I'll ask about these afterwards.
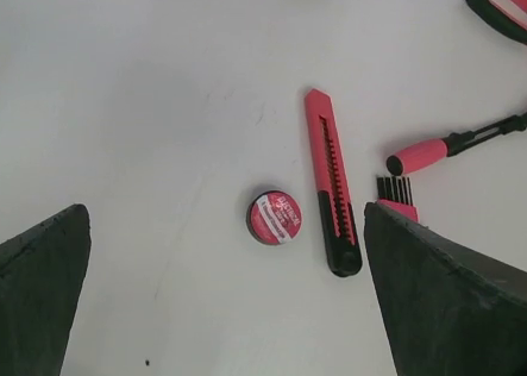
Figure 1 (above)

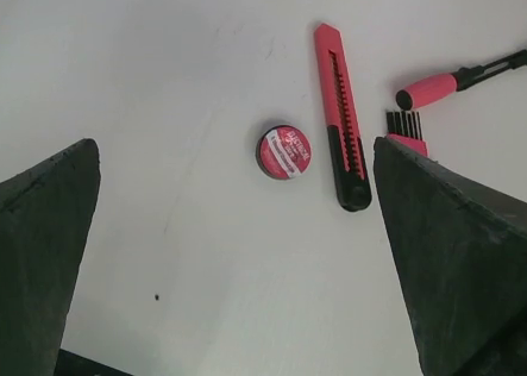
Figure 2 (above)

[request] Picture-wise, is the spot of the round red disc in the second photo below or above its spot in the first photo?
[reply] Above
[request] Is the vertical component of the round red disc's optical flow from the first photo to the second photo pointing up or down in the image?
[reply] Up
